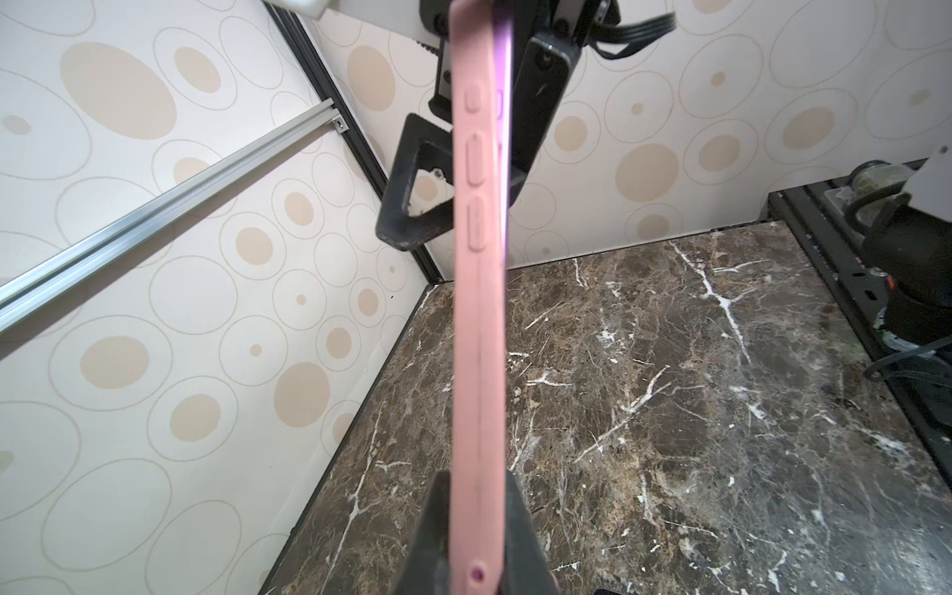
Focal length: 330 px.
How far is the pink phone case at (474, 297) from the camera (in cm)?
7.1
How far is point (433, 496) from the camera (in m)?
0.08
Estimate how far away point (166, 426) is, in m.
0.43
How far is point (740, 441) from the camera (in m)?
0.35
